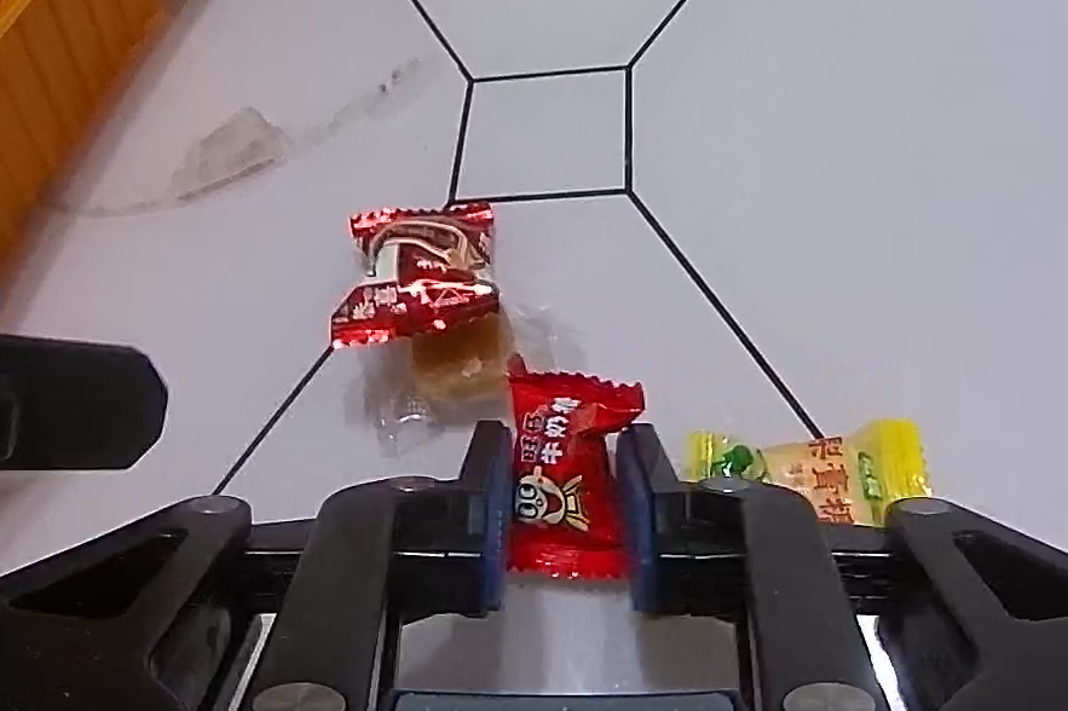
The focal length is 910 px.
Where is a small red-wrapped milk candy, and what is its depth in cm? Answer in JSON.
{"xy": [566, 480], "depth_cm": 13.8}
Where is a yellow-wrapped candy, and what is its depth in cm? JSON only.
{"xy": [820, 462], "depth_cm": 15.5}
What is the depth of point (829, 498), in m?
0.150
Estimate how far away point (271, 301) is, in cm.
21.6
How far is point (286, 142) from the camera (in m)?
0.252
